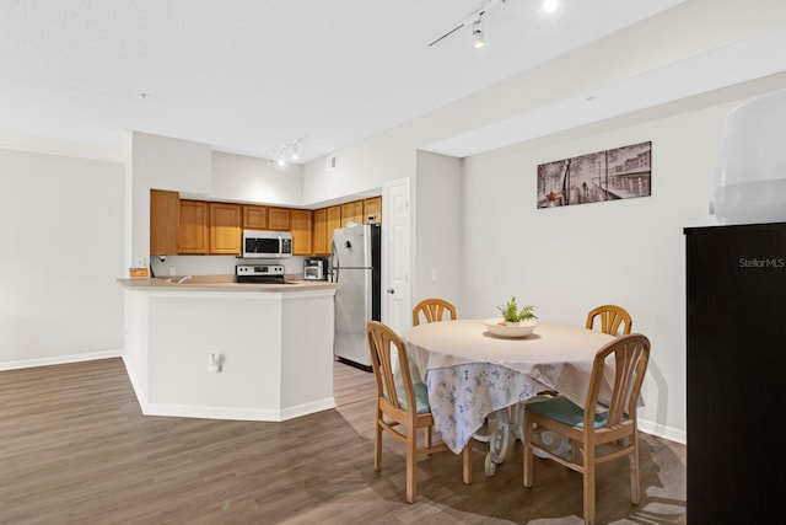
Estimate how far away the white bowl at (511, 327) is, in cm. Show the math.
Opposite edges: (485, 328), (536, 328)
Real span ≈ 31.7 cm
Span in the image = 536 − 485 = 51 px
Focal length ≈ 420 px
Distance = focal length × real span ÷ span in the image = 420 × 31.7 ÷ 51 = 261.1 cm
